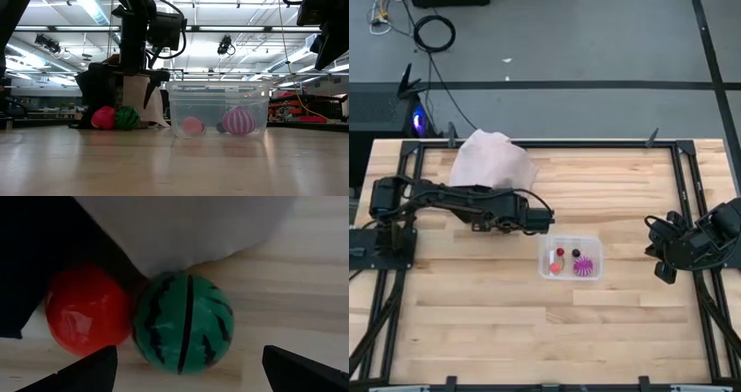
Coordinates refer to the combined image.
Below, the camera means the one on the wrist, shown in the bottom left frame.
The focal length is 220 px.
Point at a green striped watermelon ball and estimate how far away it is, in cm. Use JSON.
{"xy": [182, 323], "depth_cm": 10.5}
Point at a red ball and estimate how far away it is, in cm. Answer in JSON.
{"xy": [85, 307], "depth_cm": 11.4}
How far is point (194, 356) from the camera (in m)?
0.110
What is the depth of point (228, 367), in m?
0.161
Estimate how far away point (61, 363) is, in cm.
17.3
